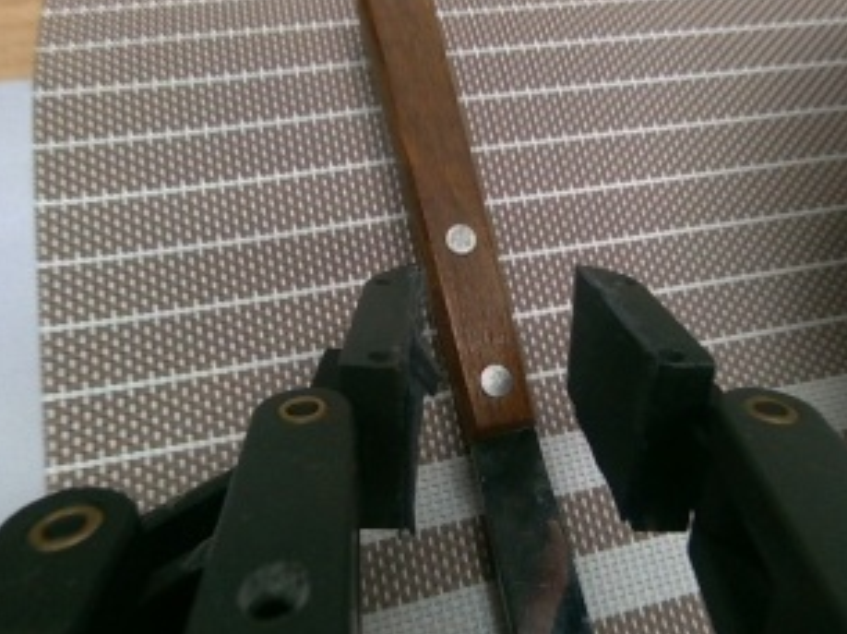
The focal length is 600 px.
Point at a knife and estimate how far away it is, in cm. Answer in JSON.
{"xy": [455, 245], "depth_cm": 11.7}
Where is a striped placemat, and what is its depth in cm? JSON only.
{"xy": [668, 92], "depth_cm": 14.5}
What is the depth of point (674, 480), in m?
0.079
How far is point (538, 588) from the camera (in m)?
0.106
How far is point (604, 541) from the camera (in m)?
0.113
